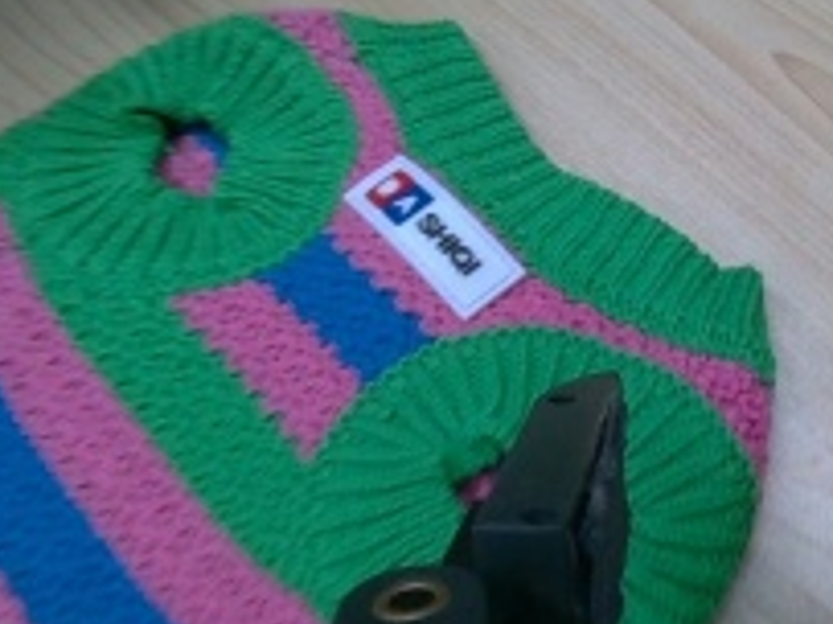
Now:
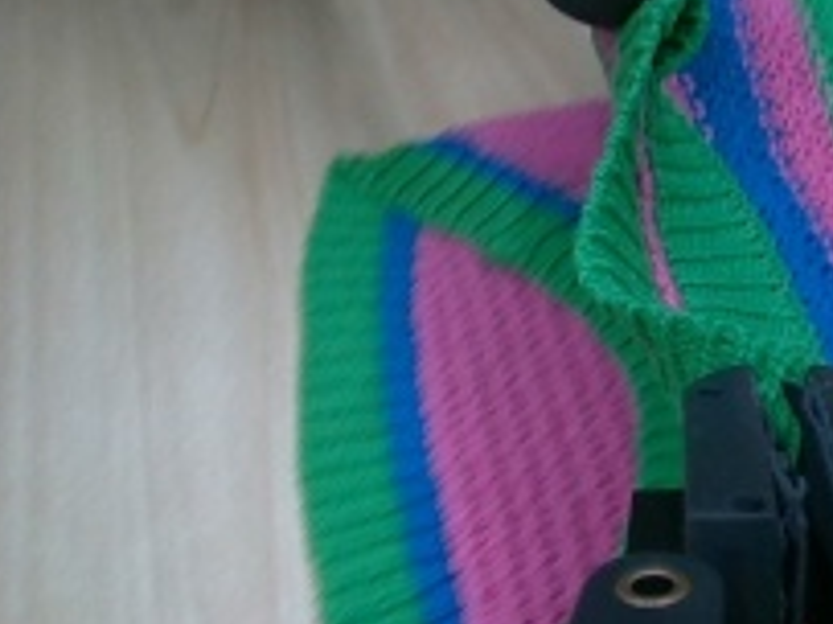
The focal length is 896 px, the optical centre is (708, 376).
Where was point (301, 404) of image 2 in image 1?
out of view
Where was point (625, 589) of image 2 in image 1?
on the gripper
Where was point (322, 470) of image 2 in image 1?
out of view
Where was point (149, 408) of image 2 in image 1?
out of view
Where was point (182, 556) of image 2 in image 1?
out of view
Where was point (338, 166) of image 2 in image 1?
out of view
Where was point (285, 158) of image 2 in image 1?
out of view
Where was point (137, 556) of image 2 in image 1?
out of view
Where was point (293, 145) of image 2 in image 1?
out of view
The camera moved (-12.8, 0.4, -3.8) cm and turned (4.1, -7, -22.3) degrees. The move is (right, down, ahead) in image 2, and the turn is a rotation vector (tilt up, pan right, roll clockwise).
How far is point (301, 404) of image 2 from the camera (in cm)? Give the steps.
In image 1: out of view, so can't triangulate
Estimated depth ~ 17.5 cm
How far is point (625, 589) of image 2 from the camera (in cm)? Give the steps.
In image 1: it moves with the camera, so can't triangulate
Estimated depth ~ 6.5 cm
